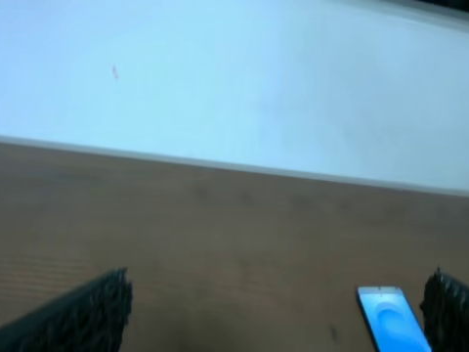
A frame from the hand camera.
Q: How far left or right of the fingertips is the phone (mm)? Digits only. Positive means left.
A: -155
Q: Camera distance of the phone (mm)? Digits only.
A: 421
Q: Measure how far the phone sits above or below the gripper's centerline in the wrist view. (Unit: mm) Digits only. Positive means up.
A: -298
